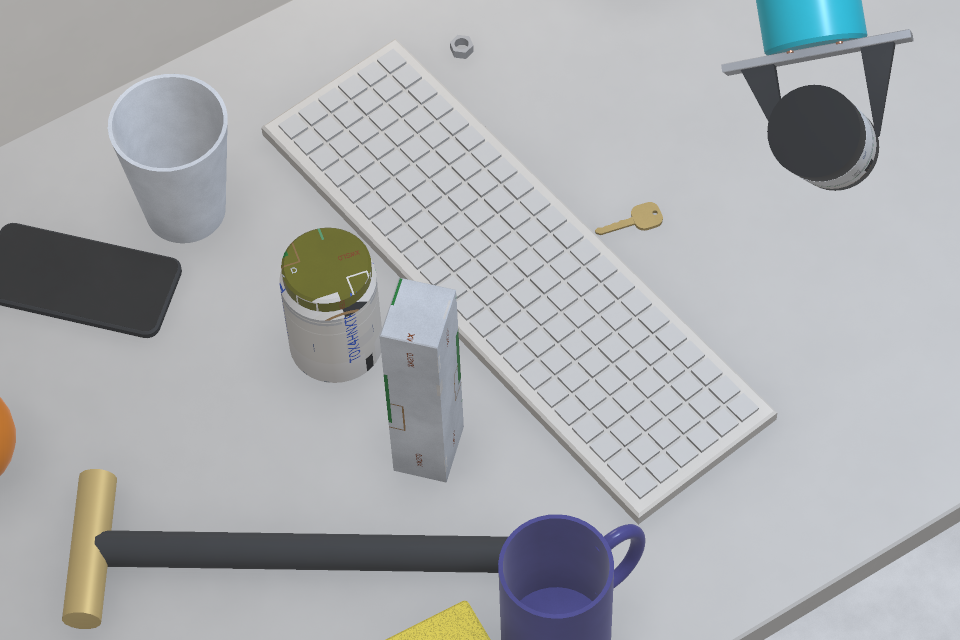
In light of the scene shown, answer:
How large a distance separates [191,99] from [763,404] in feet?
1.537

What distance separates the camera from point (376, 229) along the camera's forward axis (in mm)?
2021

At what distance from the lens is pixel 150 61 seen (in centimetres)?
268.9

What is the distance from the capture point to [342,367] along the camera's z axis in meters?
1.945

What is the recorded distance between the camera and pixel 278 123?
6.801 feet

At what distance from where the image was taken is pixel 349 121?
6.787 feet

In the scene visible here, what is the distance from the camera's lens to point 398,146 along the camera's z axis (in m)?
2.059

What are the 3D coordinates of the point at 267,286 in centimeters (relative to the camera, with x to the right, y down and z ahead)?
(-15.6, -2.5, 201.3)

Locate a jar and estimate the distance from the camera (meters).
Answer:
(331,305), 1.878 meters

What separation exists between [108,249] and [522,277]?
308mm

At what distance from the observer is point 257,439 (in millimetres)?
1946

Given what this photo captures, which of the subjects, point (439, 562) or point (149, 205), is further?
point (149, 205)

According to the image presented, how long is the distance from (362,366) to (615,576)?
9.77 inches

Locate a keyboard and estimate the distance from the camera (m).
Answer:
(522,280), 1.993 m

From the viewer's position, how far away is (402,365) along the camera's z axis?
5.900 ft

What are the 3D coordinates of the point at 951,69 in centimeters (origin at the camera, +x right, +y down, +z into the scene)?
(36.2, -19.2, 210.2)

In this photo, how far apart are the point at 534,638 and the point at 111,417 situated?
14.68 inches

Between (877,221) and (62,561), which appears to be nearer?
(62,561)
